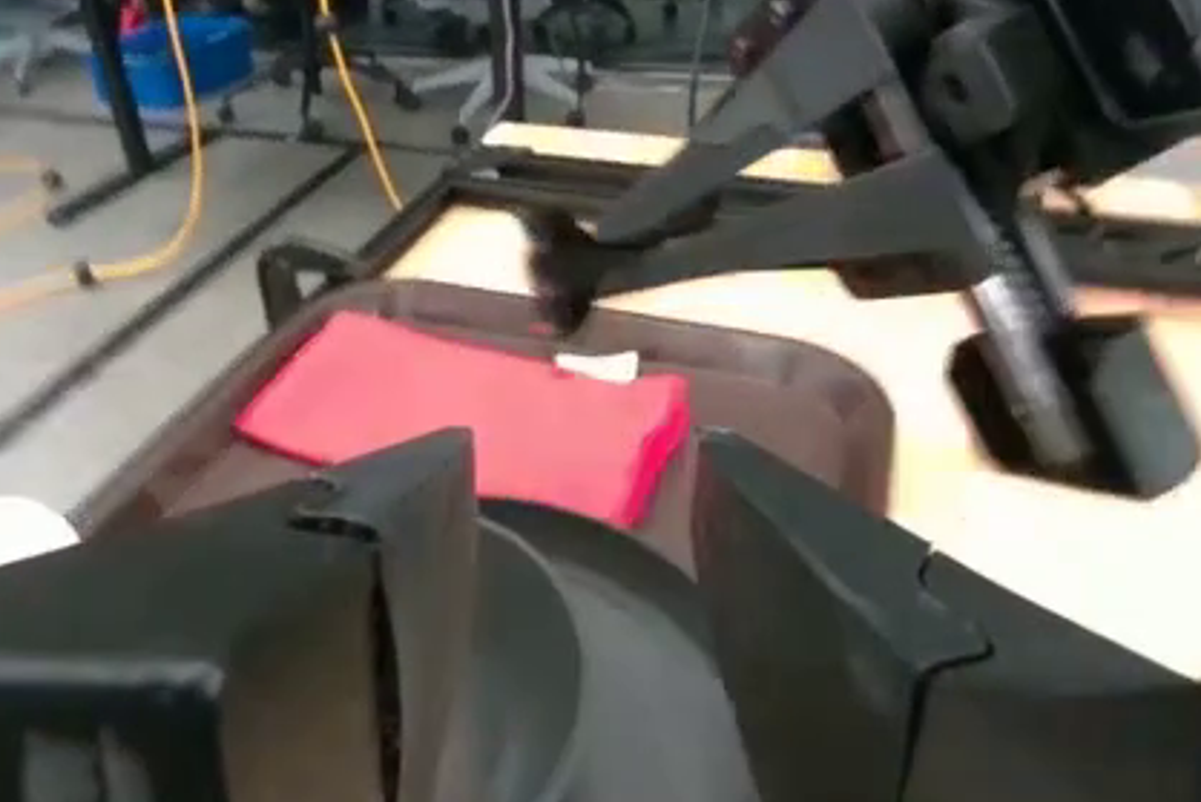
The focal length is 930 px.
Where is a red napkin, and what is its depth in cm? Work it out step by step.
Pixel: (380, 383)
Endpoints: (276, 374), (670, 455)
Size in the image = sqrt((670 - 276)^2 + (455 - 374)^2) = 402 px
True size ≈ 23.4 cm
Depth = focal length * true size / size in the image = 930 * 23.4 / 402 = 54.1 cm
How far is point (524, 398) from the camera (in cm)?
51.8
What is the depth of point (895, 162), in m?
0.204
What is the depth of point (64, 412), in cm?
209.7
